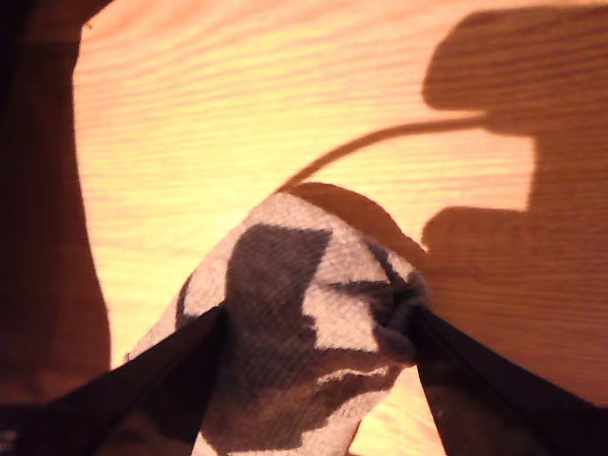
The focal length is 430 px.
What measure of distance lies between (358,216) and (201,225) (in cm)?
5.9

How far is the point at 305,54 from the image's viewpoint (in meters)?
0.150

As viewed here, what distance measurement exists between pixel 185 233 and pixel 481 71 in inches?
4.60

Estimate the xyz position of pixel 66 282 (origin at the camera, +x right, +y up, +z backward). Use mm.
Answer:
(-99, -21, -176)

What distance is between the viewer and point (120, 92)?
0.544 ft

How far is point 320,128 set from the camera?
0.150 meters

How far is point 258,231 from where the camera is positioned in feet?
0.412

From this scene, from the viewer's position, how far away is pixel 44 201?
17.6 centimetres

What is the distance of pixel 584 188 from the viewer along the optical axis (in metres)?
0.133

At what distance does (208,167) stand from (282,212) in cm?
4.7

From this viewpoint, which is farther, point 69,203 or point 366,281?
point 69,203

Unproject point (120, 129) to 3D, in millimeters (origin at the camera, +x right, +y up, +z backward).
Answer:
(-73, 39, -167)

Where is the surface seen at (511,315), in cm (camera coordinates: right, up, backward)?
(6.5, -2.8, -13.9)

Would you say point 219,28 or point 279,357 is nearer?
point 279,357

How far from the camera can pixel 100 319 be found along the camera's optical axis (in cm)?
17.3

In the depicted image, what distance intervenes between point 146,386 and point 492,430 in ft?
0.226

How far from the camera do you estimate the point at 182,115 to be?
16.1 centimetres

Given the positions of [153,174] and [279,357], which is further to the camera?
[153,174]

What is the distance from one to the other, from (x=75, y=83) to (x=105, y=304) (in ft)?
0.289

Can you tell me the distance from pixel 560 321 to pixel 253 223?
101mm

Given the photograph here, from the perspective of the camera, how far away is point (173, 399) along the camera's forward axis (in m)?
0.095
